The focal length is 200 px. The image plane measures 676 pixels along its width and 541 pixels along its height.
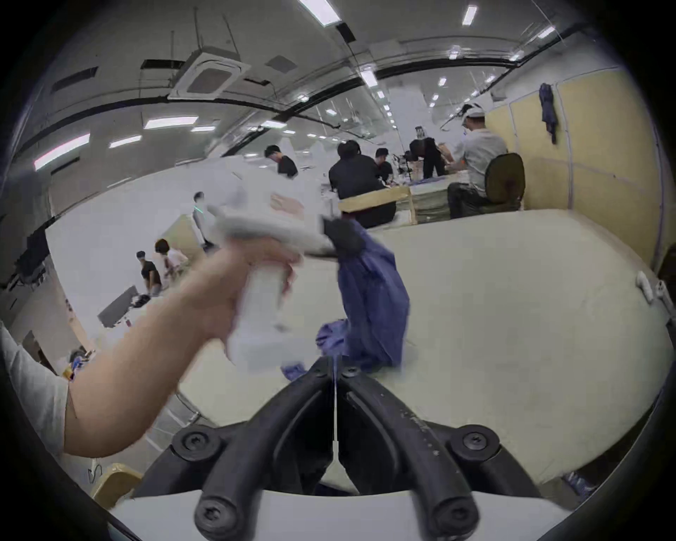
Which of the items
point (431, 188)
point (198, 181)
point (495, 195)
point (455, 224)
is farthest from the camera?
point (198, 181)

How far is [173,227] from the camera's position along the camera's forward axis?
267.5cm

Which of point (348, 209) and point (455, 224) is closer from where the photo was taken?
point (455, 224)

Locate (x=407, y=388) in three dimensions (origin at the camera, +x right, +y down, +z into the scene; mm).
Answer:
(134, 228, 331)

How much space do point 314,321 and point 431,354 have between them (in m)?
0.37

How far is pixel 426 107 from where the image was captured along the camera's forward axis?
4.30 meters

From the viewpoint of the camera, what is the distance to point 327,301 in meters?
0.69

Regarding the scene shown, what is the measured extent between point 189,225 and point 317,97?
5342 millimetres

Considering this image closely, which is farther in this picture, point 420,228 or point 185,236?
point 185,236

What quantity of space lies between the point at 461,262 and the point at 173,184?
6003 millimetres

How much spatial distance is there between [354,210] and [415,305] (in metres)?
0.92

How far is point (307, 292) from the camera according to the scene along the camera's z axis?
0.80m

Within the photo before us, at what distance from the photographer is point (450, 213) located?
180.1cm

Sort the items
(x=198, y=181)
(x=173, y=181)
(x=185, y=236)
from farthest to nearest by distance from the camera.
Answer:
(x=198, y=181), (x=173, y=181), (x=185, y=236)

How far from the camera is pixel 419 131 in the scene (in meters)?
4.75

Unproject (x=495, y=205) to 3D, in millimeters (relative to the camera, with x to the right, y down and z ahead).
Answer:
(1231, -510, 1192)

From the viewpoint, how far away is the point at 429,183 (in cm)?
223.4

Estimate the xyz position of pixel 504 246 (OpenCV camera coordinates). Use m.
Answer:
(0.640, -0.094, 0.593)

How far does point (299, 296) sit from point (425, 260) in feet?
1.69

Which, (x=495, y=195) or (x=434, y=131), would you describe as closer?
(x=495, y=195)

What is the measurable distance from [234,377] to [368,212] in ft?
4.08

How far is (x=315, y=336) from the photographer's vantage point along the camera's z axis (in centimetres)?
54.9

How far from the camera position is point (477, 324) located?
38.6cm
